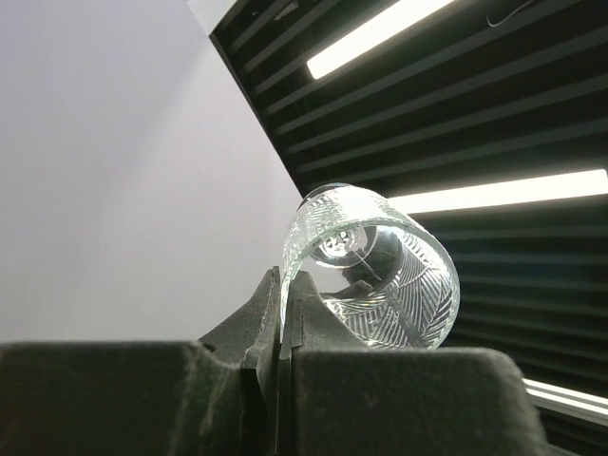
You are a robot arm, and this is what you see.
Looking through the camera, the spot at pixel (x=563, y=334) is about 7 ft away.
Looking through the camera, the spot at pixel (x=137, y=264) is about 2 ft away.
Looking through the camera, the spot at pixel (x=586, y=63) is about 5 ft away.
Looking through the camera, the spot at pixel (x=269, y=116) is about 8 ft away.
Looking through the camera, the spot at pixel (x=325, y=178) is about 8 ft away.
